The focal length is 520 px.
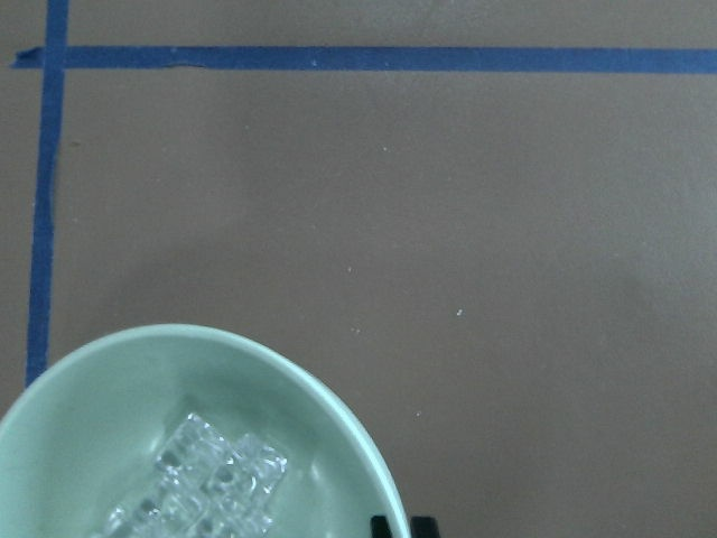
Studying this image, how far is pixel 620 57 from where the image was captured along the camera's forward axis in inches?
8.20

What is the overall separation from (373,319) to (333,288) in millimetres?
21

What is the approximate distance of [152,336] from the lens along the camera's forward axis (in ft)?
0.623

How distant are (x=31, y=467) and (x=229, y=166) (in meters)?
0.136

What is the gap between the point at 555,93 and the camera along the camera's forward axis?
209mm

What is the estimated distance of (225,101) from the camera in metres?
0.217

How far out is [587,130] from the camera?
0.208 m

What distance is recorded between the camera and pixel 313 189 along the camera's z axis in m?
0.214

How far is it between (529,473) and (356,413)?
7.2cm

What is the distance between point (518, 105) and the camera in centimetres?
21.0

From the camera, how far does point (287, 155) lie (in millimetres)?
215

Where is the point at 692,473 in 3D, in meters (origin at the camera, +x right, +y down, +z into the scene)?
(0.131, 0.081, 0.202)

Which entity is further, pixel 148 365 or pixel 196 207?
pixel 196 207

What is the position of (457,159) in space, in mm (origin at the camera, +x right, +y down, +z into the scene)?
(40, -44, 211)

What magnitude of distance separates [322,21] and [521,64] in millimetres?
84

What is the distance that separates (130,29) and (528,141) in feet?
0.571

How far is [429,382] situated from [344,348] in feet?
0.122

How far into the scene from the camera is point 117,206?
219mm

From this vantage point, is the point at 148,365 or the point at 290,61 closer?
the point at 148,365

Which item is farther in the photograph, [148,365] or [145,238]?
[145,238]

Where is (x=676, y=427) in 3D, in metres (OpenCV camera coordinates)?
(0.124, 0.063, 0.203)
